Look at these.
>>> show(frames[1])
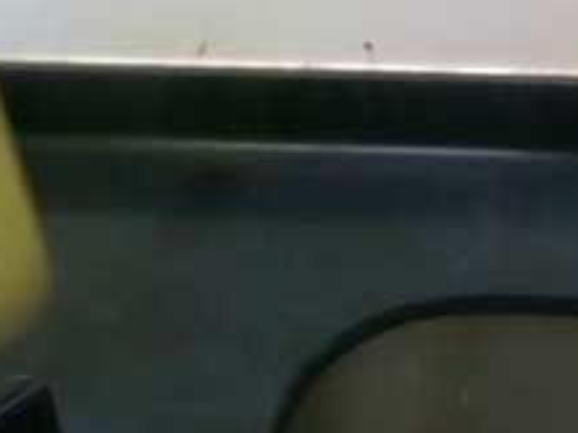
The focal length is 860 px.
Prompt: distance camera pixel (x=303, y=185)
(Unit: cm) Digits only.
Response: 48.1

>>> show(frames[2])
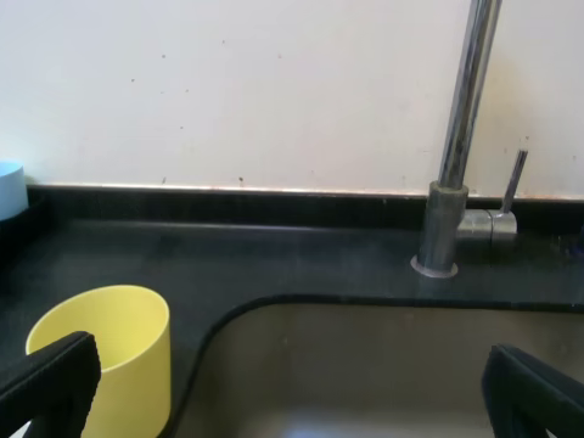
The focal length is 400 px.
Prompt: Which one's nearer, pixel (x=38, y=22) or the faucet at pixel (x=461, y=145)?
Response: faucet at pixel (x=461, y=145)

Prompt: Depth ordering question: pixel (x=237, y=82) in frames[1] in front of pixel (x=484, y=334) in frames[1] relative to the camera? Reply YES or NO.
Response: NO

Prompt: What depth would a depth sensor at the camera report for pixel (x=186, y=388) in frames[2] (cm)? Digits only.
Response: 28.7

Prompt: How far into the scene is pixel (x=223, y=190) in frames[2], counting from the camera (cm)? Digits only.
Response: 49.6

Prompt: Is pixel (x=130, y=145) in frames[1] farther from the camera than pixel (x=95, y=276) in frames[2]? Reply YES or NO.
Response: YES

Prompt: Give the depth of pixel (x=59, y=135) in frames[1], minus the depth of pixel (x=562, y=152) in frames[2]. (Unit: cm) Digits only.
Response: 9.0

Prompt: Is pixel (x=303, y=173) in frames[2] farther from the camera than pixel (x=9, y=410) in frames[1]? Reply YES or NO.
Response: YES

